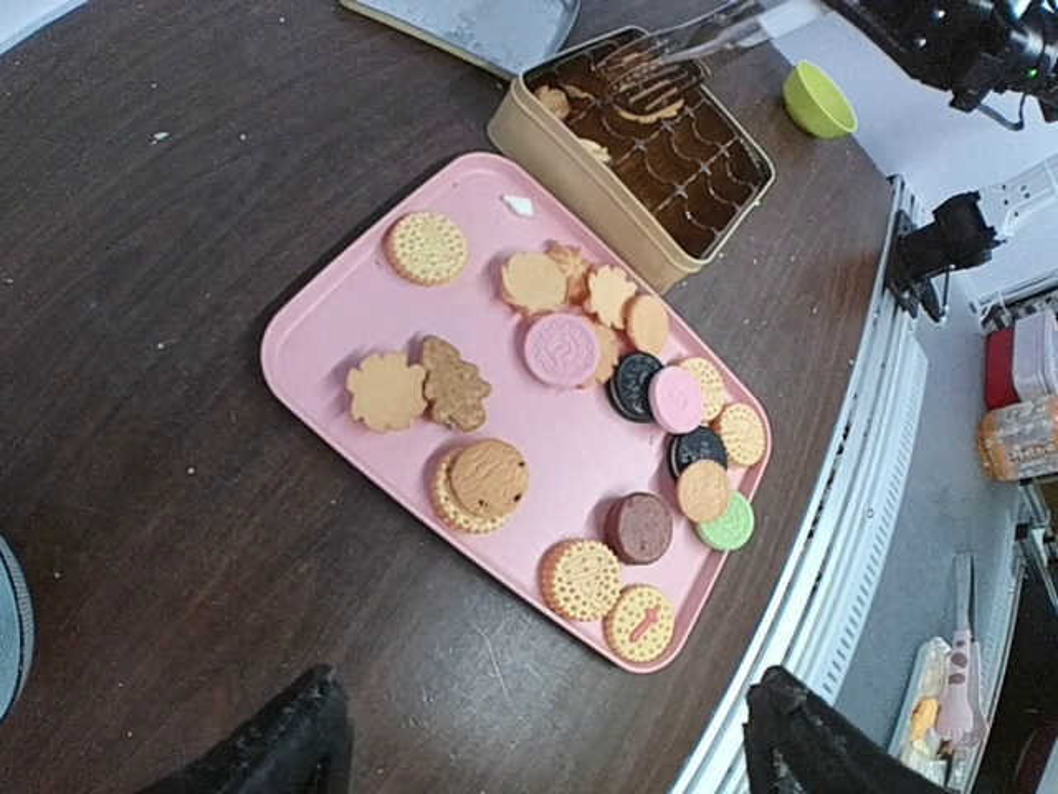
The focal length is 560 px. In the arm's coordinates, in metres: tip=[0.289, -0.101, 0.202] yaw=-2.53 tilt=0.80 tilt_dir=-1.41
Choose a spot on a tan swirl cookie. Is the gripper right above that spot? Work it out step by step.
Tan swirl cookie: pixel (387, 387)
Where the gripper would land: (389, 613)
Error right in the image ≈ -0.010 m
Error up in the image ≈ 0.115 m
Image right, in the arm's axes = (cos(yaw), sin(yaw)) = (cos(-2.53), sin(-2.53)) = (-0.819, -0.574)
Image up, in the arm's axes = (-sin(yaw), cos(yaw)) = (0.574, -0.819)
Move = error right · image right + error up · image up = -0.010 · (-0.819, -0.574) + 0.115 · (0.574, -0.819) = (0.074, -0.088) m
Target = tip + move = (0.289, -0.101) + (0.074, -0.088) = (0.363, -0.189) m
Length of the move = √(0.074² + (-0.088)²) = 0.115 m
Lined up (within 0.02 m)? 0.115 ≥ 0.02, so no
